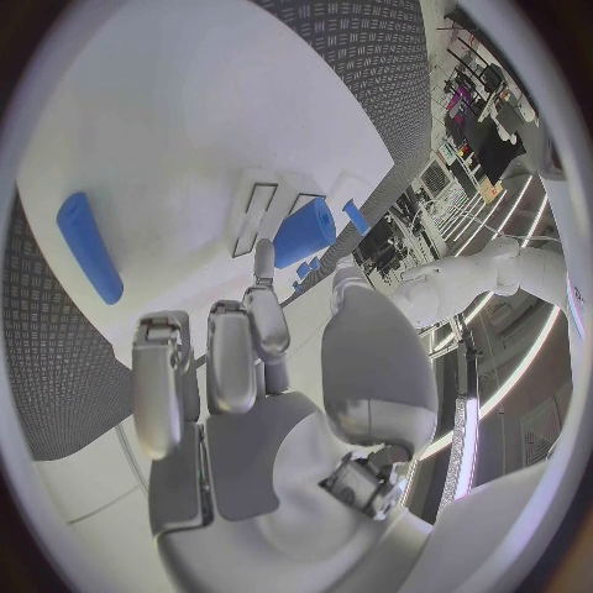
Between the surface at x=278, y=201 and the surface at x=177, y=243, how far is it? Answer in a sentence.

It's about 2.9 inches.

Which has the larger depth value, the surface at x=226, y=141 or the surface at x=177, y=243? Tell me briefly.

Farther: the surface at x=177, y=243

Give me the depth of the surface at x=187, y=172. Tell me briefly.

2.5 inches.

By how much does the camera's distance to the surface at x=262, y=235 exceed its distance to the surface at x=278, y=201? Answer in a sentence.

The gap is 0.9 inches.

